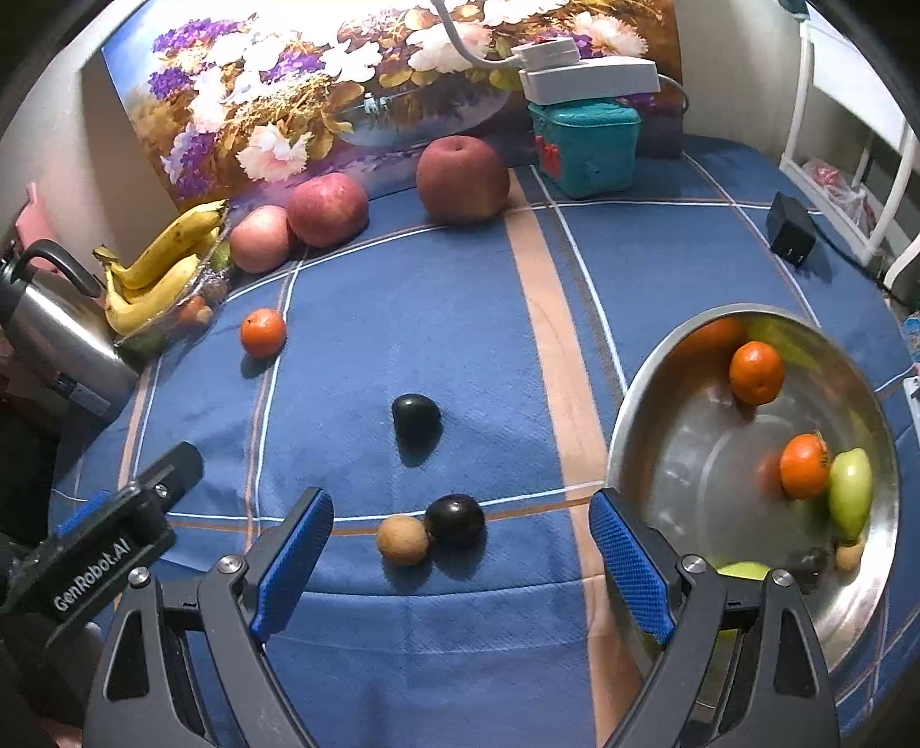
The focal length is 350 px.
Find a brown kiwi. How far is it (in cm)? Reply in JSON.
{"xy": [403, 539], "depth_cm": 15.6}
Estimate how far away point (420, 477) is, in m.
0.19
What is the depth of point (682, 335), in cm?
15.5
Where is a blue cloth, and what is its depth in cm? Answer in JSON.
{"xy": [460, 323], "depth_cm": 22.4}
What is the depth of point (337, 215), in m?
0.27
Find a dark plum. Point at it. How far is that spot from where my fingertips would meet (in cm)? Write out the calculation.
Where the fingertips would meet: at (461, 492), depth ≈ 12.9 cm
Dark plum: at (456, 519), depth ≈ 15.4 cm
Ahead = object depth − fingertip depth = 15.4 − 12.9 = 2.5 cm
Right of the fingertips ≈ -0.2 cm
Down from the fingertips ≈ 2.0 cm
Distance = √(ahead² + right² + down²) = √(2.5² + (-0.2)² + 2.0²) = 3.2 cm
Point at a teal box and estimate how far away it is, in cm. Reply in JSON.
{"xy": [584, 147], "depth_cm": 21.7}
